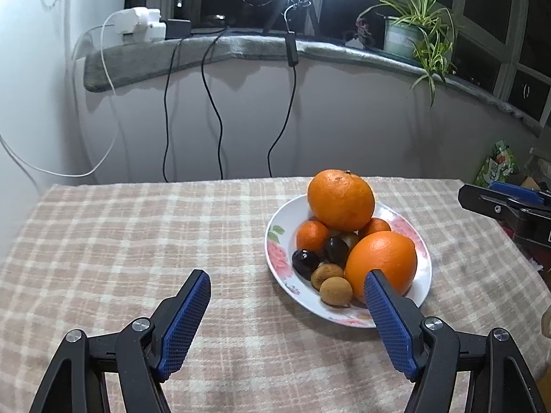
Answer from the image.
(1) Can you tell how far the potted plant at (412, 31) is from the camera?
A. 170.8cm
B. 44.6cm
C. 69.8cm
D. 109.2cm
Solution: B. 44.6cm
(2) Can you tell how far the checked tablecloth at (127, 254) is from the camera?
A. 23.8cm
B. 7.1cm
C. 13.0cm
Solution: A. 23.8cm
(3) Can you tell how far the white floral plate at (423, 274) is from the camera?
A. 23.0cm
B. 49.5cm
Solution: A. 23.0cm
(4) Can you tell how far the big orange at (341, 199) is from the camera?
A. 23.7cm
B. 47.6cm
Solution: A. 23.7cm
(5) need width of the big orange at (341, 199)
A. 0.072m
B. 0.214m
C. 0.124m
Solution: A. 0.072m
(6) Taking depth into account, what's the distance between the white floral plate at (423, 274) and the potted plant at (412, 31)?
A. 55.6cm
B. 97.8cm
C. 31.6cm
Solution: A. 55.6cm
